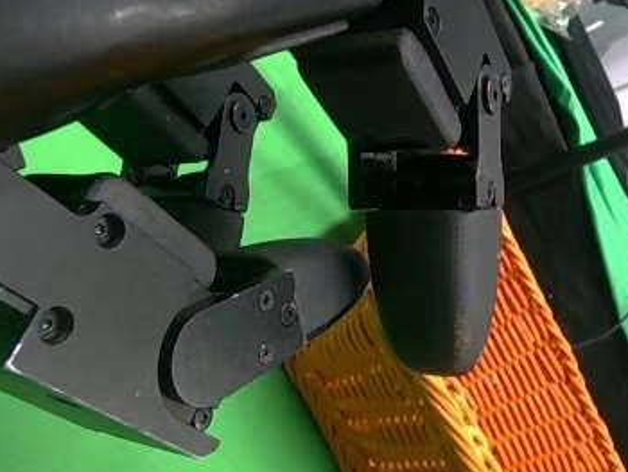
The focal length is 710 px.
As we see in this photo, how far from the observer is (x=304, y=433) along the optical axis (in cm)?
34.1

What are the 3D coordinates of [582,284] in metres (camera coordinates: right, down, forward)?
(0.356, 0.065, 0.906)

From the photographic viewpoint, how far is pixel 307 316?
0.408 feet

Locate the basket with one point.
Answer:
(487, 431)

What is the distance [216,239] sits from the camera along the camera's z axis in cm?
13.8

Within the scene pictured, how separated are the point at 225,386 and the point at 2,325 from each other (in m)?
0.034

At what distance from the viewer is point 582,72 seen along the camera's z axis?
1153 mm

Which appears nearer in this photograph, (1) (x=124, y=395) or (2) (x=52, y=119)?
(2) (x=52, y=119)

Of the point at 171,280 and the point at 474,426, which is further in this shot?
the point at 474,426

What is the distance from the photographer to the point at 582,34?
130.4 cm

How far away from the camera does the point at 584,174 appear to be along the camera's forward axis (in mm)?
868

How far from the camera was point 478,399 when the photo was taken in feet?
1.501

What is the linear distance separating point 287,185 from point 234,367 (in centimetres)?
30.3

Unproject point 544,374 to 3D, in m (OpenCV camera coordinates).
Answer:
(0.150, 0.090, 0.449)

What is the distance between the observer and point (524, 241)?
91.6 centimetres

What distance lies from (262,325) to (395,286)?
3.2cm

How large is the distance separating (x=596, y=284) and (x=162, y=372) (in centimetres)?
89.4

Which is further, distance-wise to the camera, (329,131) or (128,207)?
(329,131)
